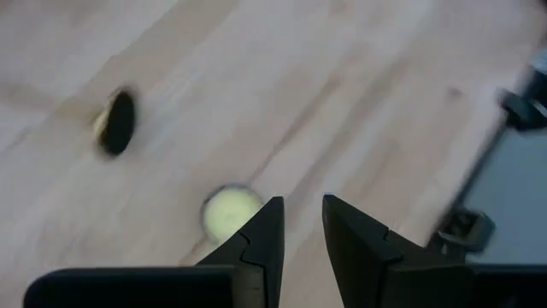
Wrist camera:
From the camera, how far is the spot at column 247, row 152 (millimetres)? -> The camera is 310 millimetres from the spot at column 247, row 152.
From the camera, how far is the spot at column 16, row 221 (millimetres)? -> The camera is 250 millimetres from the spot at column 16, row 221.
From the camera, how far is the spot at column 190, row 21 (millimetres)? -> The camera is 310 millimetres from the spot at column 190, row 21.
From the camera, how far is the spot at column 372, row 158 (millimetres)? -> The camera is 350 millimetres from the spot at column 372, row 158.
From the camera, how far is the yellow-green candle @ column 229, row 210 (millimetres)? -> The camera is 268 millimetres from the yellow-green candle @ column 229, row 210.
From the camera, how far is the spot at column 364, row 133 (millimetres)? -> The camera is 351 millimetres from the spot at column 364, row 133.
